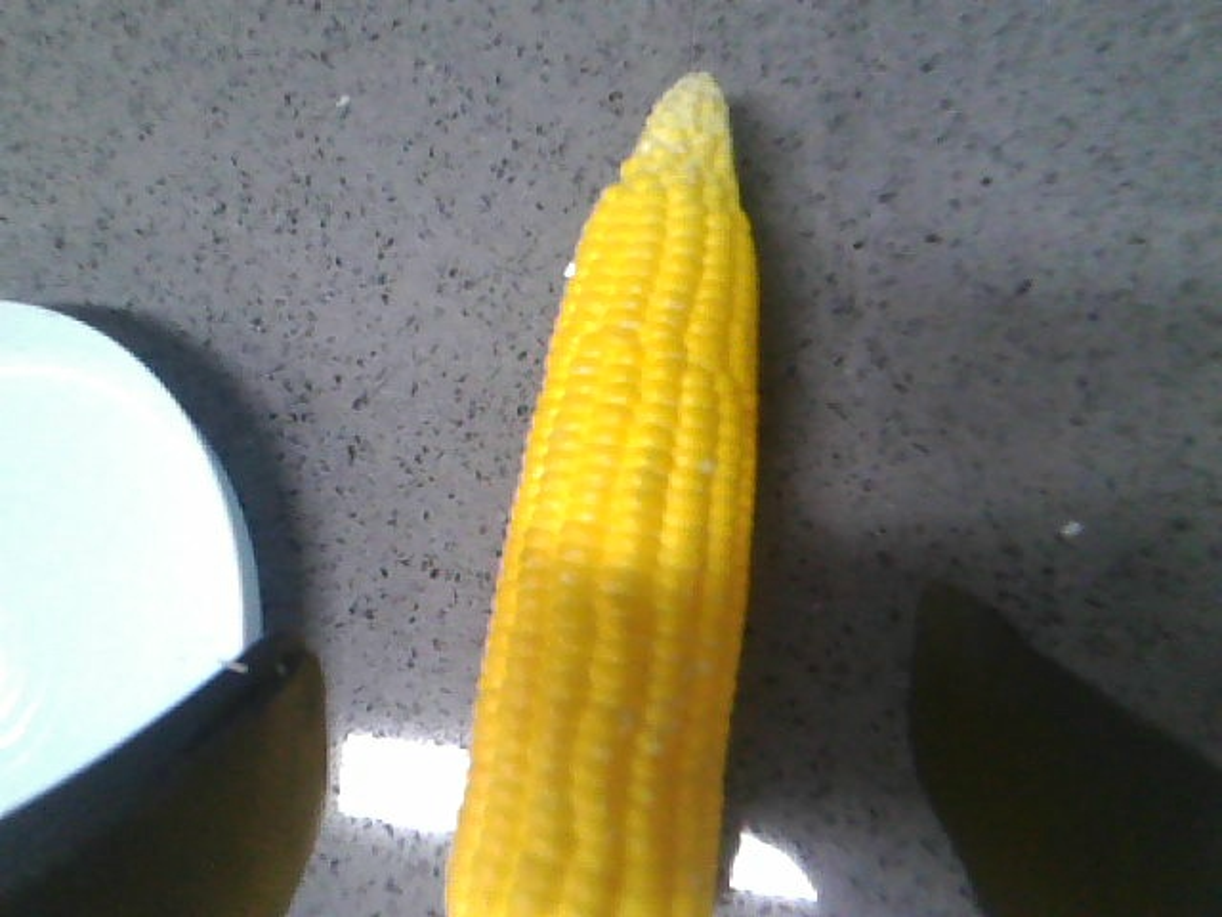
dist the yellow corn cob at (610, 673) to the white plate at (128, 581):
0.143 m
